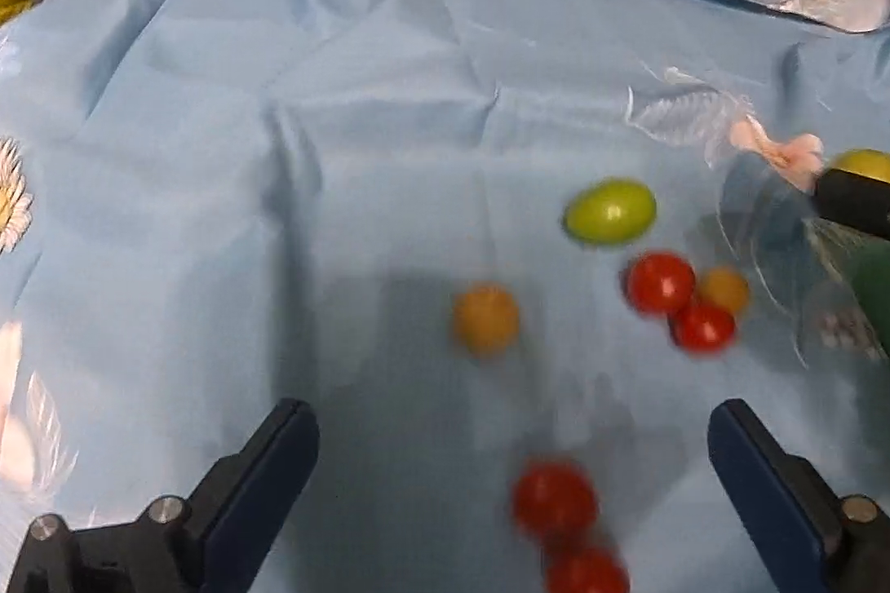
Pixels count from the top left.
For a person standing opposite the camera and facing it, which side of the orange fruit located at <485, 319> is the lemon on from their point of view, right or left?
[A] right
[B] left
B
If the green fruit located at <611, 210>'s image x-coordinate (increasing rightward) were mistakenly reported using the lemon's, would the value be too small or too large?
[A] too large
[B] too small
A
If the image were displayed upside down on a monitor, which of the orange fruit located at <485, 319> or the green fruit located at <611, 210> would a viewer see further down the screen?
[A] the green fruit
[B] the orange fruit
A
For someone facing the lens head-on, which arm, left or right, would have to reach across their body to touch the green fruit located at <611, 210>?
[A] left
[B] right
B
